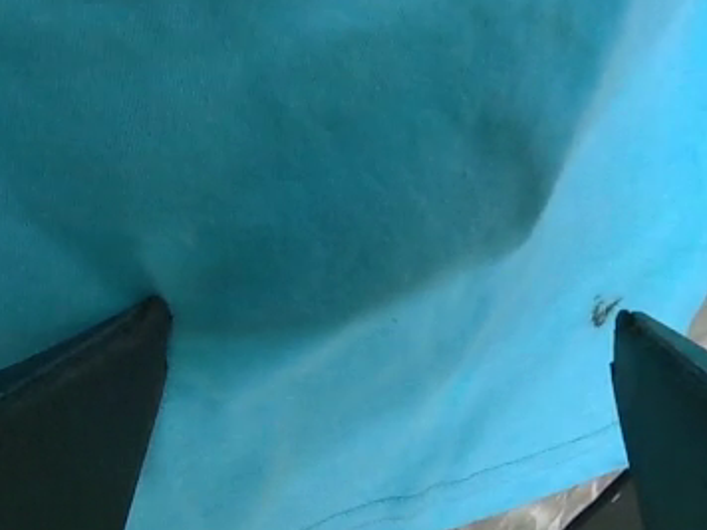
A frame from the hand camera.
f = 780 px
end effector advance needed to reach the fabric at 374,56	4.4 cm
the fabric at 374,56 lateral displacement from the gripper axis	0.3 cm to the left
